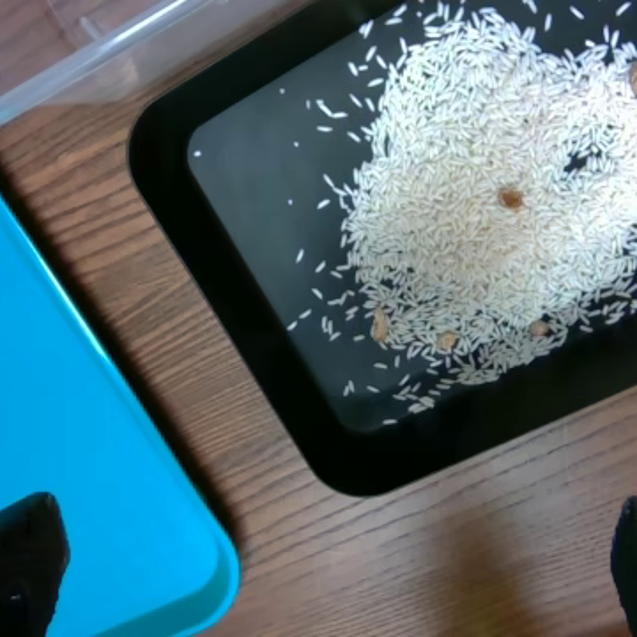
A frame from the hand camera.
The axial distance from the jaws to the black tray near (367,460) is 0.16 metres.
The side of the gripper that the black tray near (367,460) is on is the right.
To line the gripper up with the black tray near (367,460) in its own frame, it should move 0.01 metres to the right and 0.11 metres down.
